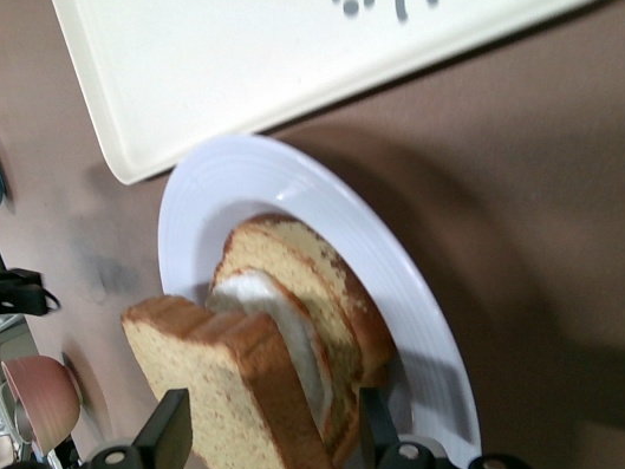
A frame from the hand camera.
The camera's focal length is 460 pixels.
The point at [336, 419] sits 20.1cm from the camera.
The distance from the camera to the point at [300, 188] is 17.9cm.
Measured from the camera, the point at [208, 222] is 24.7cm away.
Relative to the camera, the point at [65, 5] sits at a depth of 35.0cm.
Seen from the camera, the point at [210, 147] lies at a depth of 21.2cm.
